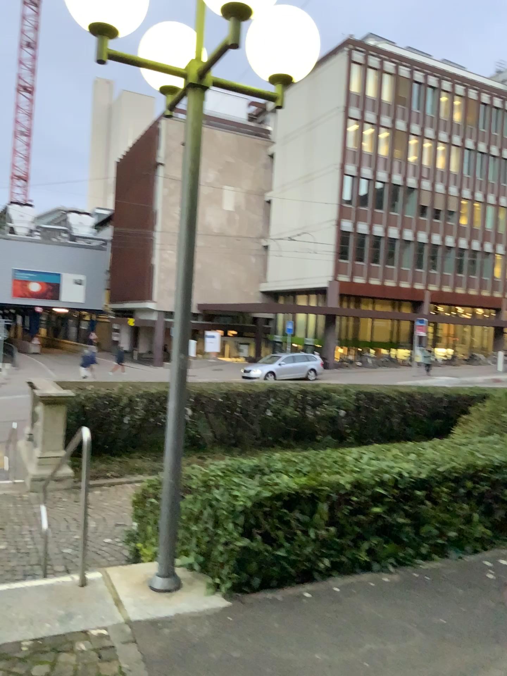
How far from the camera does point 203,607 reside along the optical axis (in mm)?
3338

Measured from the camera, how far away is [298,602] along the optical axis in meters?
3.49

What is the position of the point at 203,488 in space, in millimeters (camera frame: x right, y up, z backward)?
(-368, -1183, -4211)

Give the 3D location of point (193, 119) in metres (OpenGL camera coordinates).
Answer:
(-0.38, 1.34, -3.56)

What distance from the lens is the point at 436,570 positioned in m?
4.12

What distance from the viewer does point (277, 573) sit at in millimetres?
3633

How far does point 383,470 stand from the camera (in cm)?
434

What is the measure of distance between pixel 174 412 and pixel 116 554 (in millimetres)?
1289

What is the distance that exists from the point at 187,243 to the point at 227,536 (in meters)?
1.93

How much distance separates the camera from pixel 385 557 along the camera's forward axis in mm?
4082

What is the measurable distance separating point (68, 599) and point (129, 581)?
0.41 metres

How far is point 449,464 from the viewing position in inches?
179

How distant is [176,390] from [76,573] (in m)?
1.38

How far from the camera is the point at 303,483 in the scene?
13.0ft

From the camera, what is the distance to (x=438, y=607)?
359 cm

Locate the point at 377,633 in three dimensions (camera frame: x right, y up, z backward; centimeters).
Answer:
(71, -173, -320)
